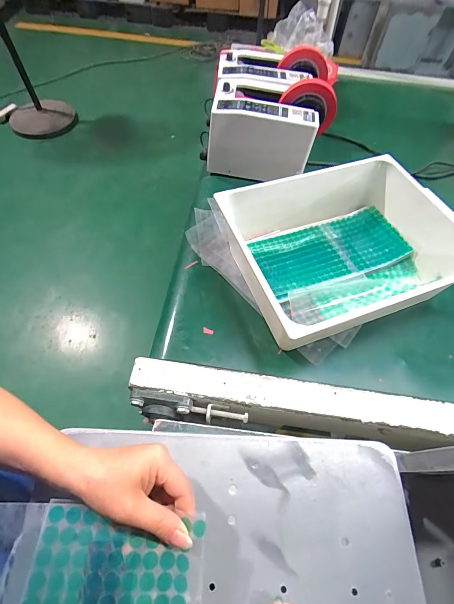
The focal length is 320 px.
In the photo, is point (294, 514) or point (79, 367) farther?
point (79, 367)

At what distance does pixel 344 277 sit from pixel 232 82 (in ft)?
1.54

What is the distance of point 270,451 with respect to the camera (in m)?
0.31

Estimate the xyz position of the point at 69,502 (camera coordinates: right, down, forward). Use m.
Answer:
(-0.126, 0.161, 0.253)

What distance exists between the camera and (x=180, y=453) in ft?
1.01

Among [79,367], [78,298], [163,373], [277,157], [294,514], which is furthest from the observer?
[78,298]

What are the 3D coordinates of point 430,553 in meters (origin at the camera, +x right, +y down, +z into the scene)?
(0.251, 0.310, 0.389)

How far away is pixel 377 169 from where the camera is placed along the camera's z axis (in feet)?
1.99

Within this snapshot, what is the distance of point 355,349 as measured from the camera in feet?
1.70

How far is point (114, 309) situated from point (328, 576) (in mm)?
1334

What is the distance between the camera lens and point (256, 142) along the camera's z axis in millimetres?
646

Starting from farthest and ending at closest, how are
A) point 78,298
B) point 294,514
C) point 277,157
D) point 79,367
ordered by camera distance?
1. point 78,298
2. point 79,367
3. point 277,157
4. point 294,514

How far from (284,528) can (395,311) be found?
0.42 metres

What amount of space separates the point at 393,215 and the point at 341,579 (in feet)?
1.91

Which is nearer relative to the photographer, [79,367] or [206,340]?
[206,340]

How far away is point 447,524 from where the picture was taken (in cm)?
40.6

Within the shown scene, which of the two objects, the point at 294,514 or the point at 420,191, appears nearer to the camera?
the point at 294,514

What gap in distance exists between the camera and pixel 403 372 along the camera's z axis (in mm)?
499

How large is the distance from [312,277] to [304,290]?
0.03 m

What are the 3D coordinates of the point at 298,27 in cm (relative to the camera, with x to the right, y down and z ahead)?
(19.0, -73.7, 84.5)

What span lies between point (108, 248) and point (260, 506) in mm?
1430

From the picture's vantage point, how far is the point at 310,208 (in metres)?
0.63

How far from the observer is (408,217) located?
59.6 cm
